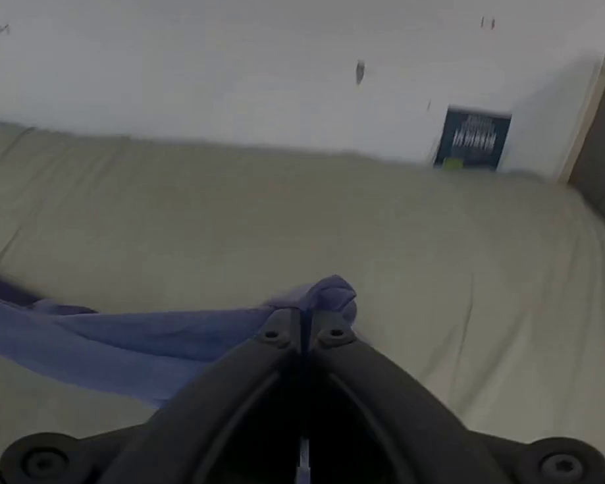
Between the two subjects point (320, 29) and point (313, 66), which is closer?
point (320, 29)

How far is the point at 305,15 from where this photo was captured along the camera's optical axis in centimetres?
64.1

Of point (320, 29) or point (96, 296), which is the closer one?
point (96, 296)

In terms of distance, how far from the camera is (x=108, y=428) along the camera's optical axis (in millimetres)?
393

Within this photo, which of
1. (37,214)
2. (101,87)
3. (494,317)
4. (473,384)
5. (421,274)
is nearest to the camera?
(473,384)

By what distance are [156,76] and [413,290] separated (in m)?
0.692

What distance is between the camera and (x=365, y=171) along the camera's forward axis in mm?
791

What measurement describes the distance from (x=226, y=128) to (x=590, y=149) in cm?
85.5

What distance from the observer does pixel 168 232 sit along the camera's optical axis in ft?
2.094

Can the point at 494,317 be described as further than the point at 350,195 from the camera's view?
No

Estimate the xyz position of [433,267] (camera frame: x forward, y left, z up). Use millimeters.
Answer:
(596, -214, -47)

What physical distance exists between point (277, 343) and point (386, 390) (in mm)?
32

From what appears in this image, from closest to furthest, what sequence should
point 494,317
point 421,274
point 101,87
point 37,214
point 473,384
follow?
point 473,384 → point 494,317 → point 421,274 → point 37,214 → point 101,87

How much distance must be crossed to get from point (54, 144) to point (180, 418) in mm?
1021

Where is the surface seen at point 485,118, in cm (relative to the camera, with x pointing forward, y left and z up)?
(78.7, -44.0, 27.7)

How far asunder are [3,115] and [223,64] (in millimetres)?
717

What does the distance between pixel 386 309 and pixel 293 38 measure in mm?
546

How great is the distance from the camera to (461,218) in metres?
0.681

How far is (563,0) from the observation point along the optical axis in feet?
1.835

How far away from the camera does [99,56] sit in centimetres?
70.5

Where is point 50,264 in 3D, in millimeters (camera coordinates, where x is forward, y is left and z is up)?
(559, 432, -60)

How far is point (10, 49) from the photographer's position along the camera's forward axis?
679 millimetres

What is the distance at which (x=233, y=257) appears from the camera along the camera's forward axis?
23.91 inches
